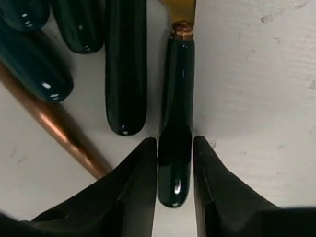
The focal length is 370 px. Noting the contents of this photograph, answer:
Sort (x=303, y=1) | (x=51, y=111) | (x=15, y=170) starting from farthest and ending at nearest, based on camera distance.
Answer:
(x=15, y=170), (x=51, y=111), (x=303, y=1)

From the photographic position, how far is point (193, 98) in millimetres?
141

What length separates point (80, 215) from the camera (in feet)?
0.248

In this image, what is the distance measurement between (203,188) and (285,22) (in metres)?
0.064

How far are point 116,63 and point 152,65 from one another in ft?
0.051

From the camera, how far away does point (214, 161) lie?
0.365ft

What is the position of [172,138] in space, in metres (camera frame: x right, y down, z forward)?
(0.006, 0.008, 0.141)

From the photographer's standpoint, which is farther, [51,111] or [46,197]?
[46,197]

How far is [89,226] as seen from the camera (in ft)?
0.214

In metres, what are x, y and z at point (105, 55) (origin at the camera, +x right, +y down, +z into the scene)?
(-0.018, -0.022, 0.125)

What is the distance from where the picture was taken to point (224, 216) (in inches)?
2.83

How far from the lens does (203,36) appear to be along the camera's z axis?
0.125 metres

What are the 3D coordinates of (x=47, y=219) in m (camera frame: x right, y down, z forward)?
(-0.022, 0.020, 0.075)

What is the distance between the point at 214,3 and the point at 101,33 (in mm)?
39

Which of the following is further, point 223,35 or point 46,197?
point 46,197

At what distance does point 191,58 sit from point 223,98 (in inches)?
0.96

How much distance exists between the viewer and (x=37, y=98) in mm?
144

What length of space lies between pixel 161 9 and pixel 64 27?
32mm

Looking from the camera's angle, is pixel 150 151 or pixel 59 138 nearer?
pixel 150 151

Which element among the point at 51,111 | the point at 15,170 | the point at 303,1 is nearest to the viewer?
the point at 303,1

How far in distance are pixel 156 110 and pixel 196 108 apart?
0.053ft

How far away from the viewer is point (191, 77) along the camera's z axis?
13.0 cm

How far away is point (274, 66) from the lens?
130mm
